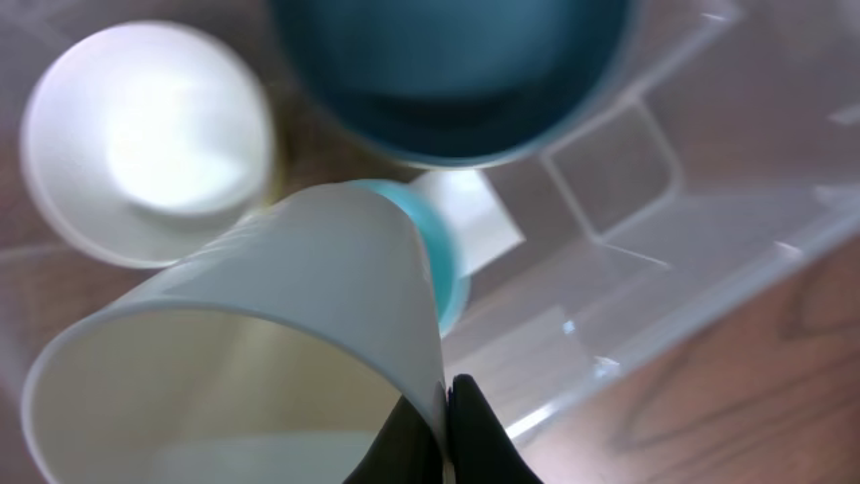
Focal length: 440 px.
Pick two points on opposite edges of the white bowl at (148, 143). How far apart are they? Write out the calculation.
Real size ~ 12.4 cm
Opposite edges: (41, 209), (250, 72)
Apparent size = sqrt((250 - 41)**2 + (209 - 72)**2) = 250 px
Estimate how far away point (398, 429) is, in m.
0.070
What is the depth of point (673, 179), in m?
0.293
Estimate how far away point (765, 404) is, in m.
0.298
